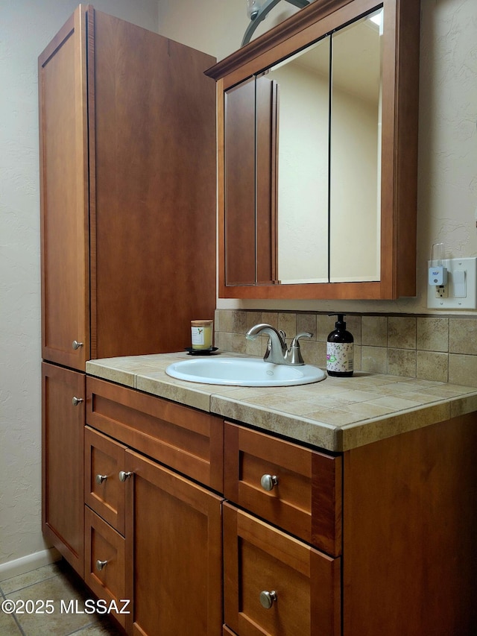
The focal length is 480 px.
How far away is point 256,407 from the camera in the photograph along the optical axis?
92cm

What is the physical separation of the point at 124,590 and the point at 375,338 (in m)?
1.03

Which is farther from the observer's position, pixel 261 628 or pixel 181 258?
pixel 181 258

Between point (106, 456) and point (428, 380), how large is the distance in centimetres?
99

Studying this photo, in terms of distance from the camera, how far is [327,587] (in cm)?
77

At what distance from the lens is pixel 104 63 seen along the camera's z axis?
5.34 feet

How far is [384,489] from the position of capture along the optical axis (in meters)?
0.85

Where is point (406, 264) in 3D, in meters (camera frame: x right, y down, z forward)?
(0.42, -0.14, 1.20)

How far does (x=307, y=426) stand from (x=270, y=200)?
97 cm

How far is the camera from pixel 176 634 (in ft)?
3.89

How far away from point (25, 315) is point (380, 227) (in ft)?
4.68

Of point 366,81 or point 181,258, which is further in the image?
point 181,258

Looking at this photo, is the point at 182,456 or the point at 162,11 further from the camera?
the point at 162,11

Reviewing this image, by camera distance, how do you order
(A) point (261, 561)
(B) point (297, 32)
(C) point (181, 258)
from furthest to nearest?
(C) point (181, 258), (B) point (297, 32), (A) point (261, 561)

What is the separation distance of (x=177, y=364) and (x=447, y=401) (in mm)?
770

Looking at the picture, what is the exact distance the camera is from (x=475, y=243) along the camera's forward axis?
1.11m

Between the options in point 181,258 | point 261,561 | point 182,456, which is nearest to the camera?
point 261,561

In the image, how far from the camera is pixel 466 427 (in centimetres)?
103

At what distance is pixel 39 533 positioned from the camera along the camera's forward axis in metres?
1.97

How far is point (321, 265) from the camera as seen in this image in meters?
1.40

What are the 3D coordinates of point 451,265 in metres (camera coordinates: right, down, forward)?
(0.51, -0.13, 1.15)

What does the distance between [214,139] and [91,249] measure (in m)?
0.70

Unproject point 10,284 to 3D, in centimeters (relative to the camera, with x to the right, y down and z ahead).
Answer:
(-90, -13, 188)
